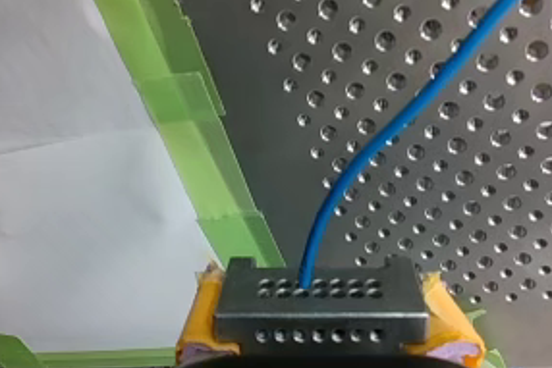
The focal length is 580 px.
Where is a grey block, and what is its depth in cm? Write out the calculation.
Pixel: (323, 299)
Opposite edges: (219, 305), (425, 305)
Span in pixels = 425 - 219 = 206 px
Physical span ≈ 4.3 cm
Distance = focal length × physical span / span in pixels = 580 × 4.3 / 206 = 12.1 cm
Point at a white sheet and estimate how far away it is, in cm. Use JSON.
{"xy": [22, 158], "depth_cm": 37.0}
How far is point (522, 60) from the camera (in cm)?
25.1
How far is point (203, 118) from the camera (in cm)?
30.8
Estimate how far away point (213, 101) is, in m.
0.299
